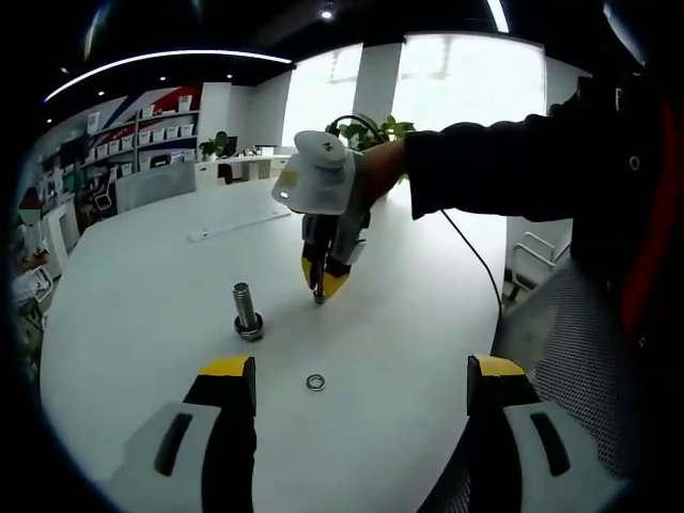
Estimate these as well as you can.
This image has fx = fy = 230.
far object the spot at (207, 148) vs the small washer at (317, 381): The spot at (207, 148)
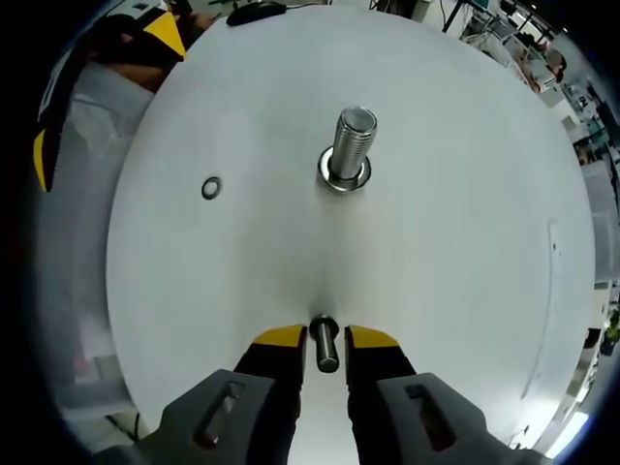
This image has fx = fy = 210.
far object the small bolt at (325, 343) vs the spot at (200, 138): The spot at (200, 138)
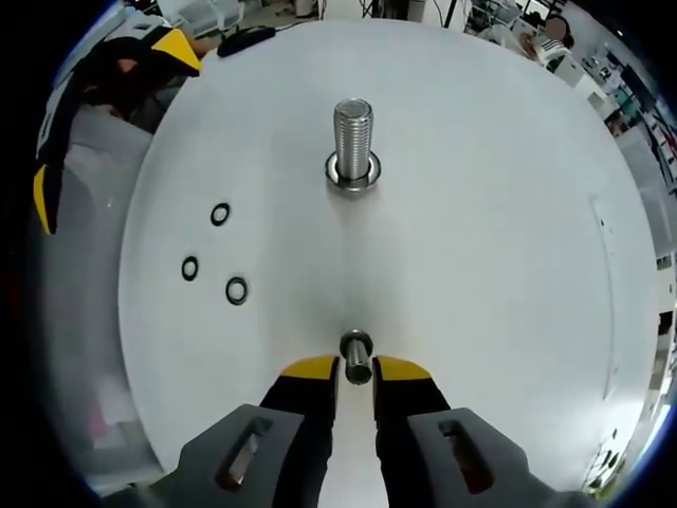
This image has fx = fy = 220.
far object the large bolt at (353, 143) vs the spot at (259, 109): The spot at (259, 109)
